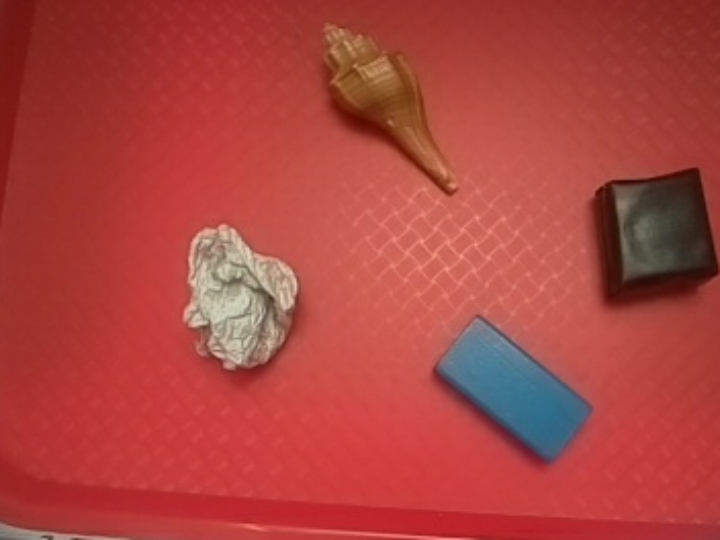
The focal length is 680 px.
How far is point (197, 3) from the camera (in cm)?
31.1
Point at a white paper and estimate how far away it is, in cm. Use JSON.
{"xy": [242, 295], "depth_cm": 25.8}
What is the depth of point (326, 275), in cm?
29.6
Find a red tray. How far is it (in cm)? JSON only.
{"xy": [23, 455], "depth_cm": 29.4}
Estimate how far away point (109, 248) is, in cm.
30.1
